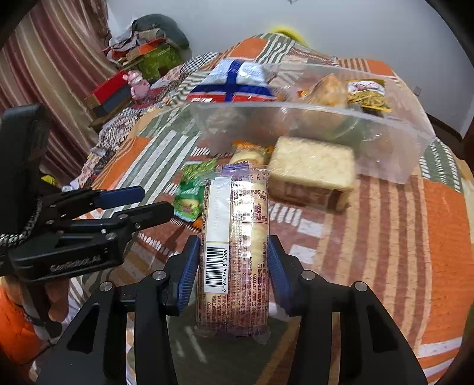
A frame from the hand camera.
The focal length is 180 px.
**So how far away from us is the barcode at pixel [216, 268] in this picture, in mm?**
100 millimeters

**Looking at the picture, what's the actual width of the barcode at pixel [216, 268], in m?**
0.014 meters

